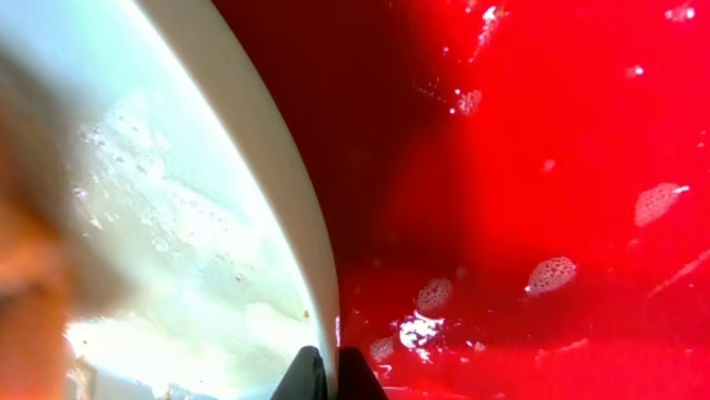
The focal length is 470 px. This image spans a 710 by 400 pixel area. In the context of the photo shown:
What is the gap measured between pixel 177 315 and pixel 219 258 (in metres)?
0.03

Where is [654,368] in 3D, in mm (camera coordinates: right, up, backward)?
(46, -26, -75)

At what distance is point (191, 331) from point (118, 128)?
61 millimetres

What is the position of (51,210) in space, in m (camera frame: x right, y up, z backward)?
(-0.073, -0.003, -0.108)

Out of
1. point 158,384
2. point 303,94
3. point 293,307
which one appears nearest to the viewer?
point 303,94

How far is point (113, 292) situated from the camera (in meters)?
0.12

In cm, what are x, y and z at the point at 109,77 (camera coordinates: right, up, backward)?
(-4.2, 2.1, -7.8)

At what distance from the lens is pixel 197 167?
0.274ft

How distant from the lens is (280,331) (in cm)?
10.5

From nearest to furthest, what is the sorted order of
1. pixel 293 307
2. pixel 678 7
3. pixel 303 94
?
pixel 678 7 < pixel 303 94 < pixel 293 307

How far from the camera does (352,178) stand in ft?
0.25

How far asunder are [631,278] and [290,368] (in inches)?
2.14

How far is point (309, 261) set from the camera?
77mm

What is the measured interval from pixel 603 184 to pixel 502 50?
0.02 m

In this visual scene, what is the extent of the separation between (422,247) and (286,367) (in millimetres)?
55

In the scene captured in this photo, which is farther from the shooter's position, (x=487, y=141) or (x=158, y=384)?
(x=158, y=384)

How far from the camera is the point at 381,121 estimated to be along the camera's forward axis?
0.219 ft

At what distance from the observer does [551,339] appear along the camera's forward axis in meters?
0.08

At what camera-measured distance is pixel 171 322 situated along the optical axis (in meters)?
0.12

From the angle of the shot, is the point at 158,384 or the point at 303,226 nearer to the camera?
the point at 303,226

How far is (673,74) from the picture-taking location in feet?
0.17

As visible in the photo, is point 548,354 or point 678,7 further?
point 548,354
